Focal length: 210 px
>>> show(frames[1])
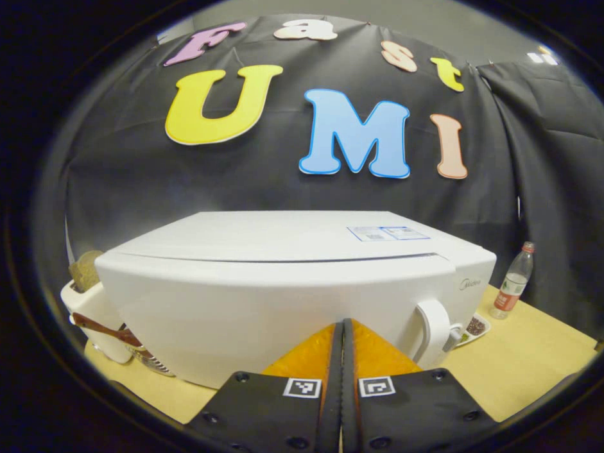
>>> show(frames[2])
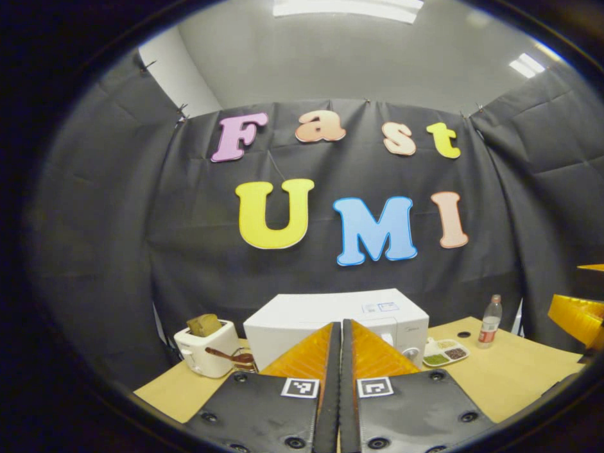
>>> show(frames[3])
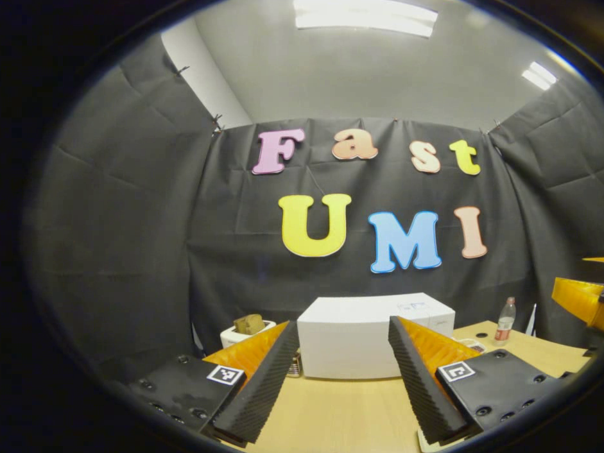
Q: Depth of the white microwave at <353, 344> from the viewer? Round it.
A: 0.44 m.
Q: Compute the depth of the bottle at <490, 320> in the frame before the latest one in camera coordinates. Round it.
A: 0.35 m.
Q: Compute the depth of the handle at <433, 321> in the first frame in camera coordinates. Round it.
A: 0.12 m.
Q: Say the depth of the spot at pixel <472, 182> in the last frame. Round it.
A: 0.87 m.
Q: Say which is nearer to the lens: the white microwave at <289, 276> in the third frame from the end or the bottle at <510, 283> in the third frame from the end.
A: The white microwave.
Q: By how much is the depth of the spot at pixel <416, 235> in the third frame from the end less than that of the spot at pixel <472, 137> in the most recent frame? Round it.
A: 0.74 m.
